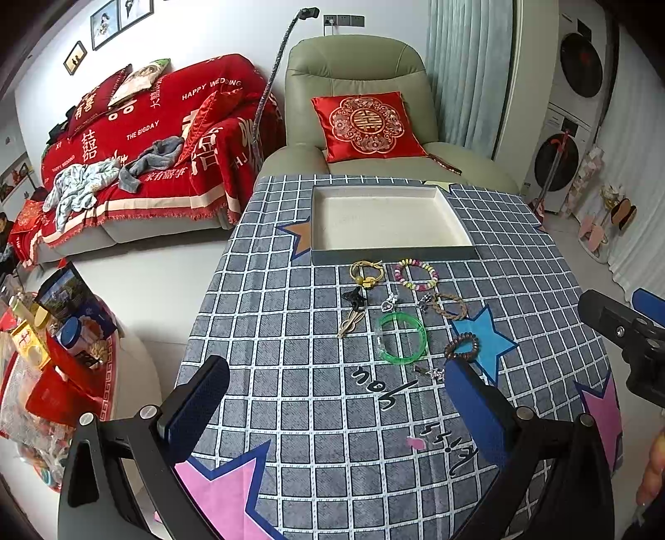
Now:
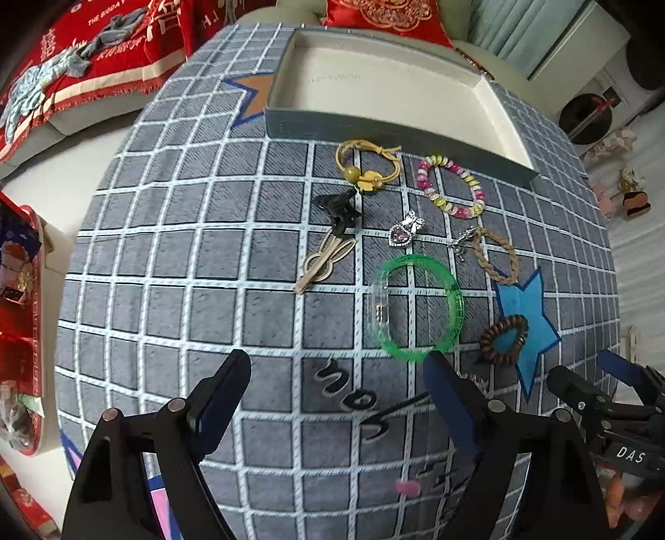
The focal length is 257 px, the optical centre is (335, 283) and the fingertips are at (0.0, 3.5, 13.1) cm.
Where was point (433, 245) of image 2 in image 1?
[407, 308]
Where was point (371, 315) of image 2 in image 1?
[376, 345]
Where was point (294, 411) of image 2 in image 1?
[342, 394]
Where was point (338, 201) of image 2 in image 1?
[353, 293]
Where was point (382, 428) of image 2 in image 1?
[391, 401]
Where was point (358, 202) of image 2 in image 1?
[364, 293]
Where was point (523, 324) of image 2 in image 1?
[472, 338]
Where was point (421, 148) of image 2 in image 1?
[396, 257]
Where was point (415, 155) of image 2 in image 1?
[393, 262]
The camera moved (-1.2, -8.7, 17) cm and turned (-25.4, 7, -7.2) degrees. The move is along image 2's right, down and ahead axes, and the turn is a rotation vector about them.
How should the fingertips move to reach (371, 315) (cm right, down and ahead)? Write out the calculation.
In image 1: (376, 345)
Lens distortion: small
Without the rotation = (376, 345) rotated by (25.4, -7, 7.2) degrees = (343, 232)
Shift in y = 232 - 315 = -83 px
Pixels from centre = 232 - 283 = -51 px
Depth = (focal length * move down - pixels from centre * move ahead) / shift = (257 * (-8.7) - (-51) * 17) / (-83) = (-2235.9 - (-867)) / (-83) = -1368.9 / (-83) = 16.5 cm
Right of the camera = (x - centre x) * depth / focal length = (371 - 335) * 16.5 / 257 = 2.3 cm
Down from the camera = (y - centre y) * depth / focal length = (315 - 283) * 16.5 / 257 = 2.1 cm
Offset = (right, down, depth) - fingertips = (2.3, 2.1, 16.5) - (0.0, 3.5, 13.1) = (2.3, -1.4, 3.4) cm
If I closed now, would that point be between the fingertips? no
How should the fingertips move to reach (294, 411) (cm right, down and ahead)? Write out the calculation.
In image 1: (342, 394)
Lens distortion: noticeable, but triangulation still works here
Without the rotation = (342, 394) rotated by (25.4, -7, 7.2) degrees = (305, 272)
Shift in y = 272 - 411 = -139 px
Pixels from centre = 272 - 283 = -11 px
Depth = (focal length * move down - pixels from centre * move ahead) / shift = (257 * (-8.7) - (-11) * 17) / (-139) = (-2235.9 - (-187)) / (-139) = -2048.9 / (-139) = 14.7 cm
Right of the camera ≈ -2.6 cm
Down from the camera ≈ 8.1 cm
Offset = (right, down, depth) - fingertips = (-2.6, 8.1, 14.7) - (0.0, 3.5, 13.1) = (-2.6, 4.6, 1.6) cm
If I closed now, would that point be between the fingertips? no
